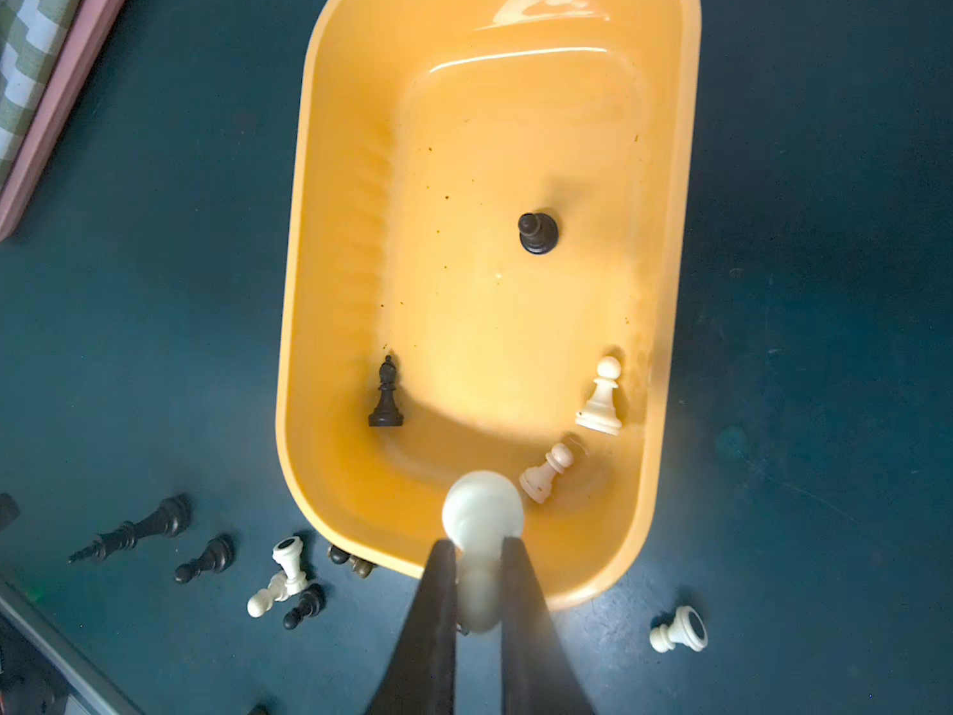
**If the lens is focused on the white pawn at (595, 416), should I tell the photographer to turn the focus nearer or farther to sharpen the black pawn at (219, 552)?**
Farther.

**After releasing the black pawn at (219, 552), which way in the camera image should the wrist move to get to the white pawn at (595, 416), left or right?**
Right.

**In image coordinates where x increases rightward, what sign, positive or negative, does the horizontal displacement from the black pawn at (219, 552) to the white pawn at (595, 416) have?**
Positive.

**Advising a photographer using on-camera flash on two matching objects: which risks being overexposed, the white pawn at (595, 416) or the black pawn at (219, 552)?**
The white pawn.

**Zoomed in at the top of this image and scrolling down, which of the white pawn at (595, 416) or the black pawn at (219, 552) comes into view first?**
The white pawn.

